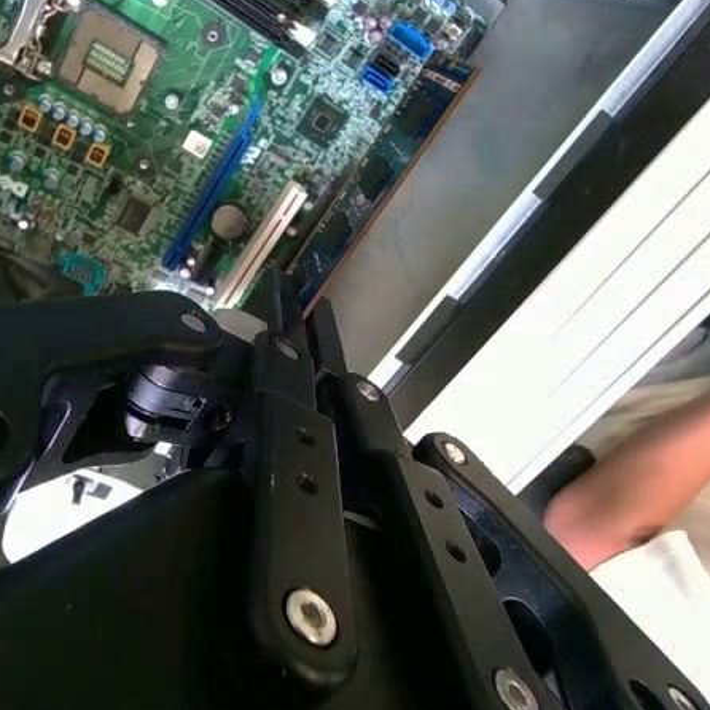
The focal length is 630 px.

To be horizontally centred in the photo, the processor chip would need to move right.
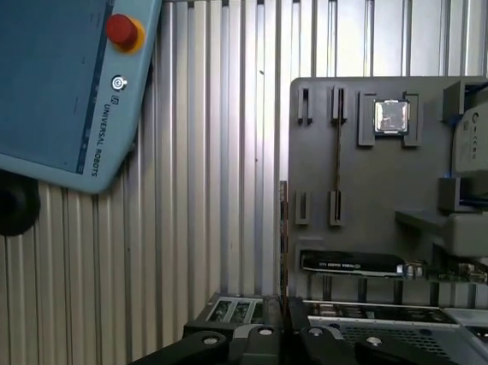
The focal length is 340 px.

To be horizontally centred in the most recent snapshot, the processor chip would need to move left.
